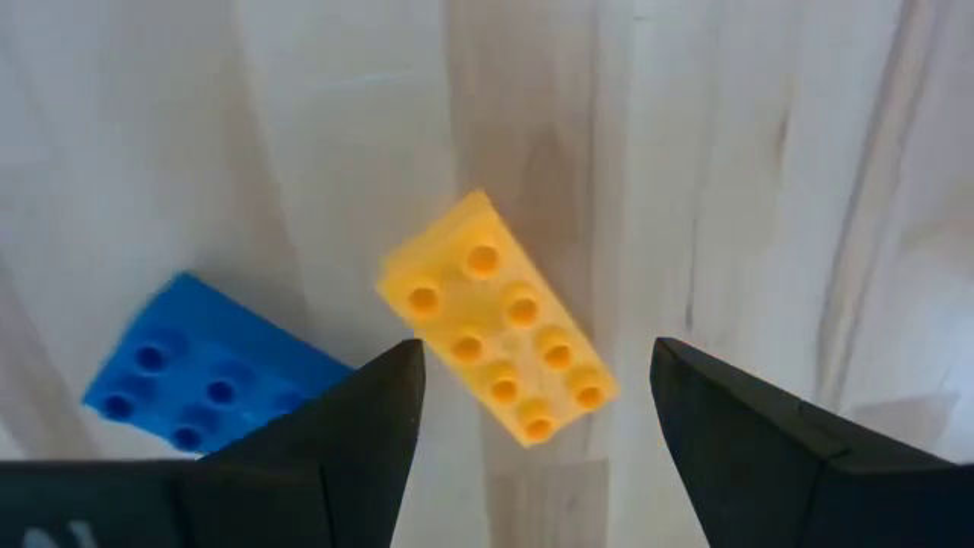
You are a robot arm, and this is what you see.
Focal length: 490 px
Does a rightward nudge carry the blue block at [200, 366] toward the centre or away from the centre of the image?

toward the centre

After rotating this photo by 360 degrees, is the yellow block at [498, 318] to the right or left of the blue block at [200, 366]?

right

